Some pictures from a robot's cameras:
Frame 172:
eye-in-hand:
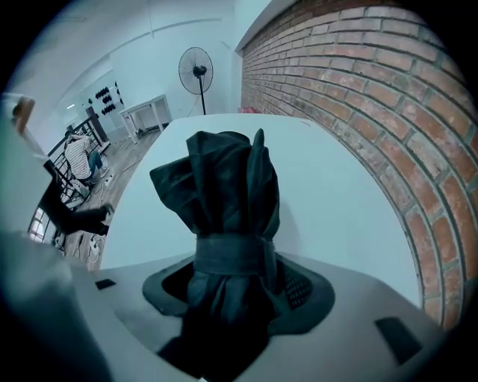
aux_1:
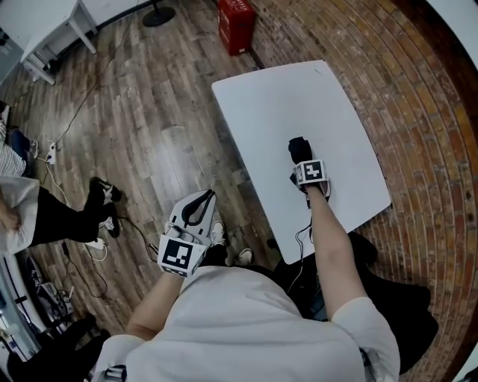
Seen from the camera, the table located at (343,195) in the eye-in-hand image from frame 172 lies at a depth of 17 cm.
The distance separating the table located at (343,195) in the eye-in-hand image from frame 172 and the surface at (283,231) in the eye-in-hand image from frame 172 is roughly 15 cm.
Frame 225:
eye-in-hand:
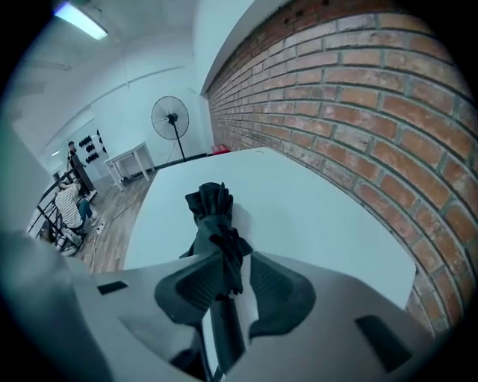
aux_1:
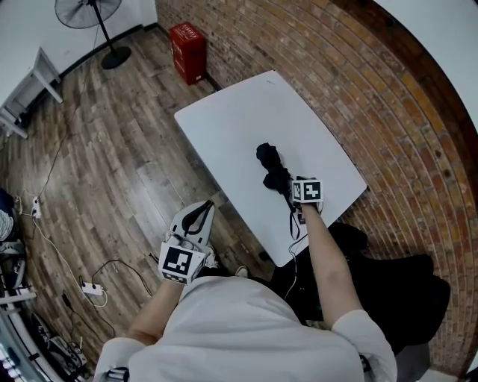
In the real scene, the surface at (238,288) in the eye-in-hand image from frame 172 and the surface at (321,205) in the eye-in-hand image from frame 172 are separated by 16 cm, point to point.
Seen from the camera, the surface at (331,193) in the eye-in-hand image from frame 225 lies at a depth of 28 cm.
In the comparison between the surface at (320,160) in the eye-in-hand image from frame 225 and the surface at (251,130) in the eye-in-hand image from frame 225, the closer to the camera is the surface at (320,160) in the eye-in-hand image from frame 225.
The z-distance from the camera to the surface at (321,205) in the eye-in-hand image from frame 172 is 16 cm.
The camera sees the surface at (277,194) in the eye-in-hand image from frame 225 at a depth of 30 cm.
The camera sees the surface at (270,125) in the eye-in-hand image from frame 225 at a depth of 53 cm.
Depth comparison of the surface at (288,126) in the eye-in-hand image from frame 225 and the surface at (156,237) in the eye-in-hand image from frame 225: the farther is the surface at (288,126) in the eye-in-hand image from frame 225.
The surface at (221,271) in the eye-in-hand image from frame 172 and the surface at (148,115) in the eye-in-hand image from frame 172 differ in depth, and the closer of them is the surface at (221,271) in the eye-in-hand image from frame 172.
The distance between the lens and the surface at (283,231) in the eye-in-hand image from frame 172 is 13 cm.
